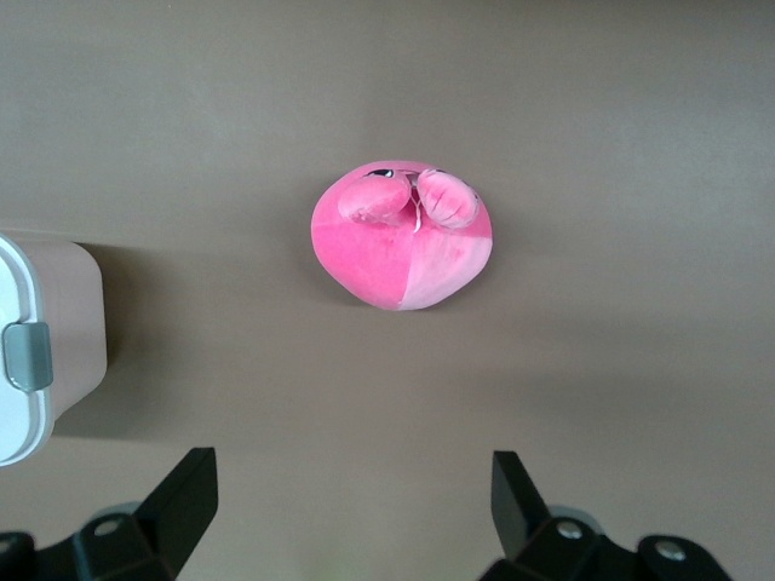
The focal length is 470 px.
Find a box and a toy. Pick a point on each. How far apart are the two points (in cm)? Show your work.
Box: pixel (42, 351), depth ≈ 44.3 cm
Toy: pixel (400, 242), depth ≈ 40.9 cm
Gap in the image plane ≈ 35.4 cm
Depth gap = 44.3 − 40.9 = 3.4 cm
Distance = √(gap in the image plane² + depth gap²) = √(35.4² + 3.4²) = 35.6 cm
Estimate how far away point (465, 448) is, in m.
0.60
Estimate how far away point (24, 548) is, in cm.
14.0
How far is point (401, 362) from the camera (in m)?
0.58
